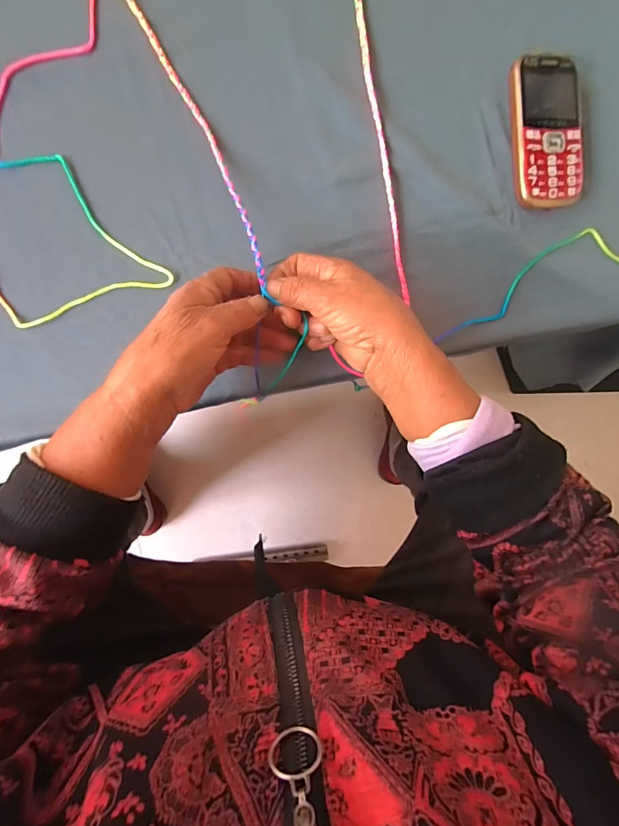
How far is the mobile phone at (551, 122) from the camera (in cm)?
34.9
